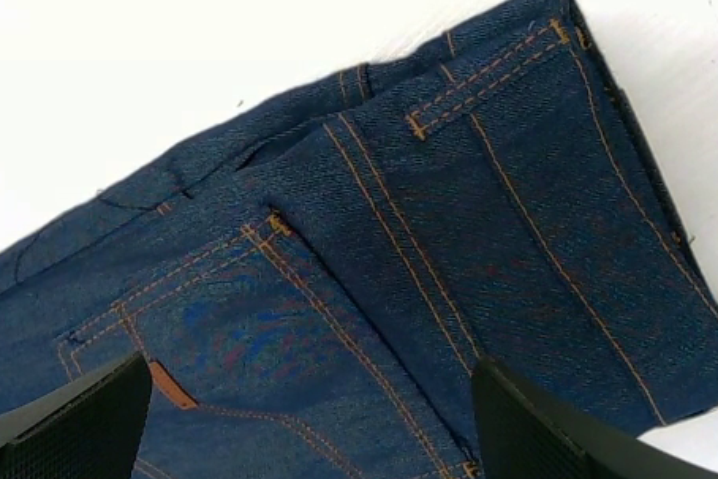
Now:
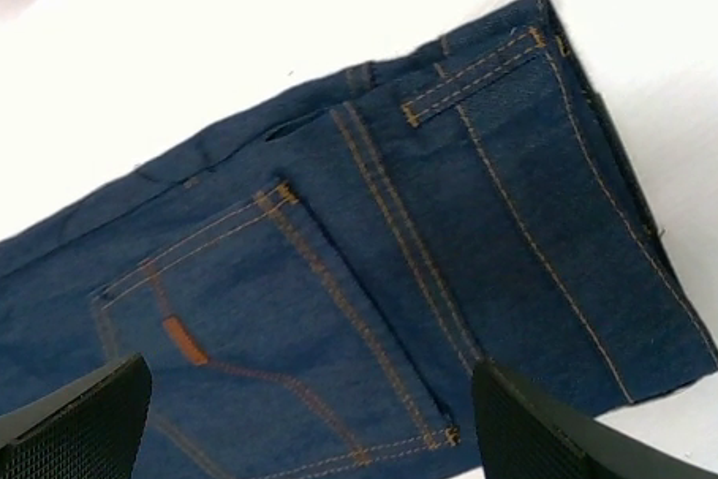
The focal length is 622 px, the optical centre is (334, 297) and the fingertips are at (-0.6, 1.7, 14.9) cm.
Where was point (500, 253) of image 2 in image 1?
[521, 277]
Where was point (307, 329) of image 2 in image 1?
[307, 367]
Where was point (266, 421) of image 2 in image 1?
[264, 462]
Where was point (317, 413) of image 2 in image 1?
[321, 452]
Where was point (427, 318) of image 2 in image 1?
[444, 353]
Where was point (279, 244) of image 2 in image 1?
[271, 279]
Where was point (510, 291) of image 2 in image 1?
[534, 319]
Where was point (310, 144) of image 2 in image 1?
[303, 168]
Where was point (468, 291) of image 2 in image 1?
[489, 321]
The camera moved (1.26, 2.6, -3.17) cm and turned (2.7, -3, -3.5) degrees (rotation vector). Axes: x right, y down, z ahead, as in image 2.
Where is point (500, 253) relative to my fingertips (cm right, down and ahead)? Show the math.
Same point in image 1: (521, 277)
Lens distortion: small
With the camera's turn undone = (521, 277) rotated by (-2.7, 3, 3.5) degrees = (557, 319)
Shift in y = 319 - 253 = 66 px
Pixels from centre = 319 - 297 = 22 px
Depth = (focal length * move down - pixels from centre * move ahead) / shift = (622 * 2.6 - 22 * (-3.17)) / 66 = (1617.2 - (-69.74)) / 66 = 1686.94 / 66 = 25.6 cm
Right of the camera = (x - centre x) * depth / focal length = (500 - 334) * 25.6 / 622 = 6.8 cm
Down from the camera = (y - centre y) * depth / focal length = (253 - 297) * 25.6 / 622 = -1.8 cm
Offset = (right, down, depth) - fingertips = (6.8, -1.8, 25.6) - (-0.6, 1.7, 14.9) = (7.4, -3.5, 10.7) cm
Between the fingers? no
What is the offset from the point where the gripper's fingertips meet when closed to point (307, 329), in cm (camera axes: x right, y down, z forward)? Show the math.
Same point in image 1: (307, 367)
Lens distortion: small
With the camera's turn undone = (307, 367) rotated by (-2.7, 3, 3.5) degrees = (334, 396)
Shift in y = 396 - 329 = 67 px
Pixels from centre = 396 - 297 = 99 px
Depth = (focal length * move down - pixels from centre * move ahead) / shift = (622 * 2.6 - 99 * (-3.17)) / 67 = (1617.2 - (-313.83)) / 67 = 1931.03 / 67 = 28.8 cm
Right of the camera = (x - centre x) * depth / focal length = (307 - 334) * 28.8 / 622 = -1.3 cm
Down from the camera = (y - centre y) * depth / focal length = (329 - 297) * 28.8 / 622 = 1.5 cm
Offset = (right, down, depth) - fingertips = (-1.3, 1.5, 28.8) - (-0.6, 1.7, 14.9) = (-0.7, -0.2, 13.9) cm
Between the fingers? no
